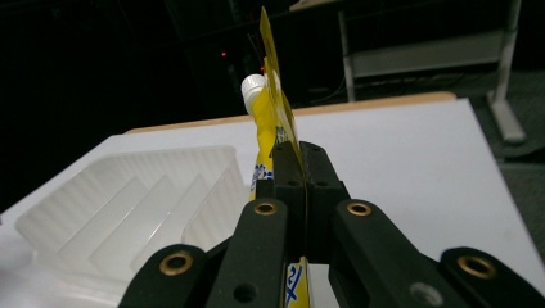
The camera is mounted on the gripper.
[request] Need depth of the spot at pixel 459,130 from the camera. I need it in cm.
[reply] 35.8 cm
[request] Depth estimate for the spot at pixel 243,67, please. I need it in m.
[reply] 1.959 m
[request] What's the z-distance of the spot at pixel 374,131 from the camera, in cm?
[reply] 40.9 cm
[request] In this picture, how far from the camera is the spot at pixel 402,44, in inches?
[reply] 66.0 in
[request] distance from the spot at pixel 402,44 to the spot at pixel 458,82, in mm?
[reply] 457 mm
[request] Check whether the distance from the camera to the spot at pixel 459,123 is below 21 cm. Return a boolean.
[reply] False
